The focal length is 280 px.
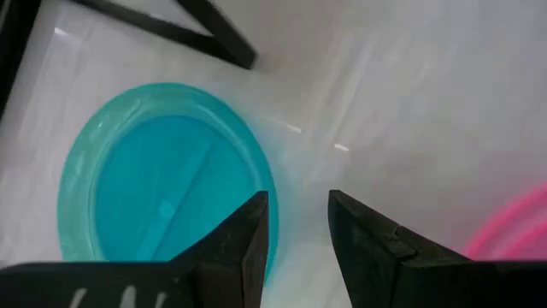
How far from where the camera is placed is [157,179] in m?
0.187

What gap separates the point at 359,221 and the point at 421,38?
0.381 ft

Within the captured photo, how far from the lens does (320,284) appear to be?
0.504ft

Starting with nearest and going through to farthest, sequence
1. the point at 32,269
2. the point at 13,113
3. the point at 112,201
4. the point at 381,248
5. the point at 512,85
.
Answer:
1. the point at 32,269
2. the point at 381,248
3. the point at 512,85
4. the point at 112,201
5. the point at 13,113

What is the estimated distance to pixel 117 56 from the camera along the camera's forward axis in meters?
0.205

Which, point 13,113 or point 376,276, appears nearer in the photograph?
point 376,276

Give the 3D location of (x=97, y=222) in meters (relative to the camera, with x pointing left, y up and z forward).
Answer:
(0.131, -0.049, 0.202)

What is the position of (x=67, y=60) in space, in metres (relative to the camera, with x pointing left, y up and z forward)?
(0.168, 0.078, 0.221)

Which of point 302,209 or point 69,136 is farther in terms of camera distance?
point 69,136

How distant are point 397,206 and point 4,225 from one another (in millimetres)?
316

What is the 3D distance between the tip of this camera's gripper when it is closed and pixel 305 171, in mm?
51

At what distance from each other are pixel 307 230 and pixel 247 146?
0.198 ft

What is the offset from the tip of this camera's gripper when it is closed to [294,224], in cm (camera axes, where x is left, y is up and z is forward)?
(-0.1, -2.0, 5.0)

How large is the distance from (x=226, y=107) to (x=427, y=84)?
0.374 ft

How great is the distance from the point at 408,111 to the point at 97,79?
219 mm

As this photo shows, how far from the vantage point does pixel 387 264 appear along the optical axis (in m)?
0.061

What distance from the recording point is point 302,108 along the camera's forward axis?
0.160m

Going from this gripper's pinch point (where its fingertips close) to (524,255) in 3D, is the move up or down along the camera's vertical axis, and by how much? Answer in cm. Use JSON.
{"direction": "down", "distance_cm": 2.6}

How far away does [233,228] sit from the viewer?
0.072m

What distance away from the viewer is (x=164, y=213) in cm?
18.5

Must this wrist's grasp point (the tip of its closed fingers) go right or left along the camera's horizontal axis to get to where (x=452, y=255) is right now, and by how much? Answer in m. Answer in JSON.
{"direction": "right", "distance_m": 0.028}

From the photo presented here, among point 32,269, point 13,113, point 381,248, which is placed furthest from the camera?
point 13,113

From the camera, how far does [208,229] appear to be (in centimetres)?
17.5

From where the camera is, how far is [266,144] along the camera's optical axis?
166mm

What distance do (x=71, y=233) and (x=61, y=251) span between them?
0.017 metres

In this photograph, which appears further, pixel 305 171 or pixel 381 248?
pixel 305 171

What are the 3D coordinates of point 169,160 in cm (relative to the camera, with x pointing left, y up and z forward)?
(7.1, -0.3, 18.5)
